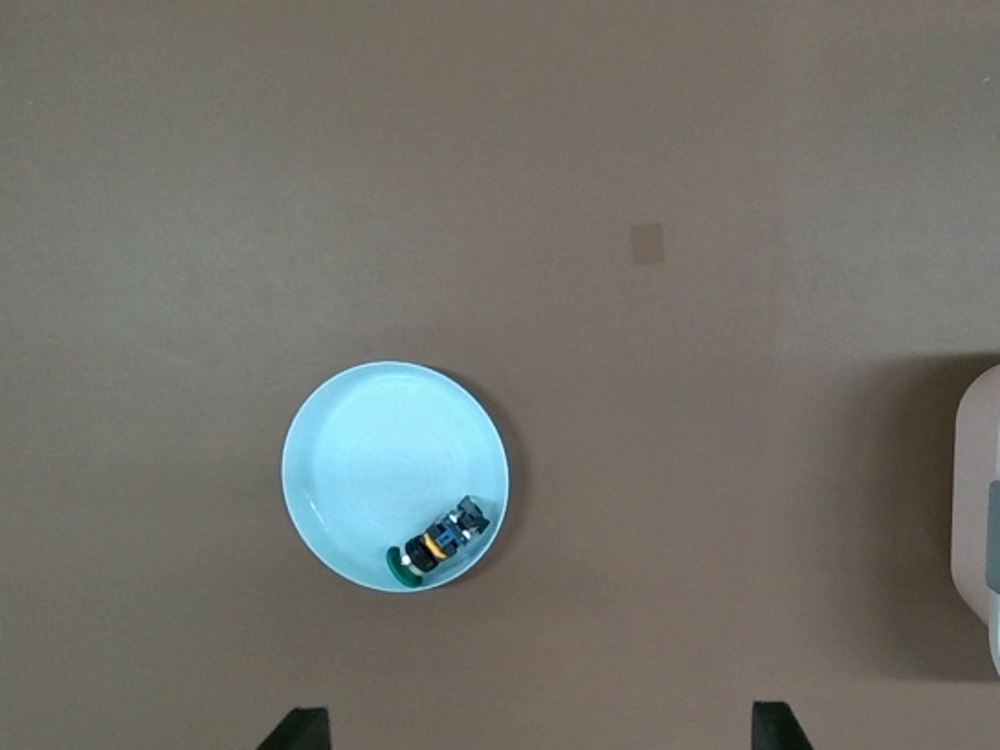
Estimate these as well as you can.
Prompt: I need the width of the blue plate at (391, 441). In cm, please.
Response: 18.4 cm

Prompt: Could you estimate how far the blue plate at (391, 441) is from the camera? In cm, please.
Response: 57.4 cm

